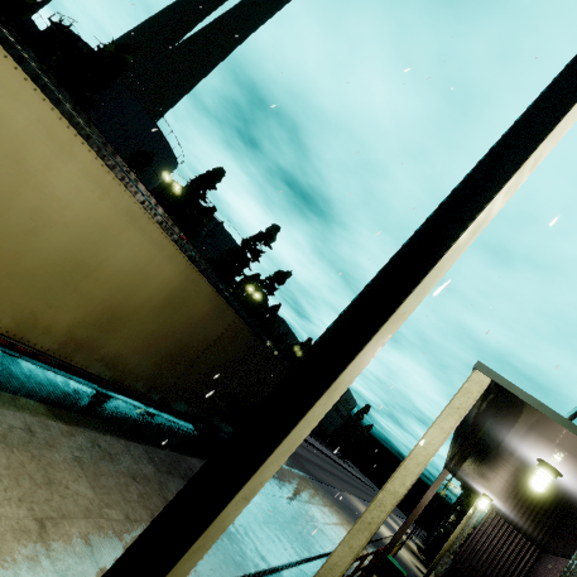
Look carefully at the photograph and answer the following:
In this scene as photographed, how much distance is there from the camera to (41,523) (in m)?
4.78

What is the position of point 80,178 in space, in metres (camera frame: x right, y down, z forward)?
(-2.57, -1.37, 5.08)

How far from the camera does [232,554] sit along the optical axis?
8060 mm

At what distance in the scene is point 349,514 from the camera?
27450 mm

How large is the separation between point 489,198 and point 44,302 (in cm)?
580

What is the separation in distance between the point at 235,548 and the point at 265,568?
973 mm

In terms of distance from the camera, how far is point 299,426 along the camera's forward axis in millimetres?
1535

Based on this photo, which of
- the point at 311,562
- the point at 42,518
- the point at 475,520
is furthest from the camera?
the point at 475,520

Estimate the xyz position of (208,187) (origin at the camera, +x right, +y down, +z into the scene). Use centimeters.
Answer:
(-1076, -1389, 5552)

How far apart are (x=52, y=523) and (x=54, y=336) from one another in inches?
97.1

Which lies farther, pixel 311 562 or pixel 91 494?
pixel 311 562

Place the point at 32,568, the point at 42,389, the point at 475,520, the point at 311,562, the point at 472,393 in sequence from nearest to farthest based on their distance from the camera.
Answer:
the point at 32,568 → the point at 472,393 → the point at 42,389 → the point at 311,562 → the point at 475,520

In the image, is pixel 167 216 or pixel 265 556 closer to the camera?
pixel 167 216

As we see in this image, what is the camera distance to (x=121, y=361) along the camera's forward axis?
735 centimetres

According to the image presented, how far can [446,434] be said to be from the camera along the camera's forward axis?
5466 mm

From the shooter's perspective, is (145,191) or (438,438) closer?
(438,438)

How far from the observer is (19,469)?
526 cm

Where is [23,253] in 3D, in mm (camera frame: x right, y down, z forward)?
(-3268, -444, 5111)

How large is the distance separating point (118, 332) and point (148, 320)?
21.4 inches

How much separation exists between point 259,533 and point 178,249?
7725 millimetres

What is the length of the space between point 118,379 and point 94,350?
101cm

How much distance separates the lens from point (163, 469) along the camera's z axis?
8.88 meters

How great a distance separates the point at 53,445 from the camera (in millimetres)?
6314
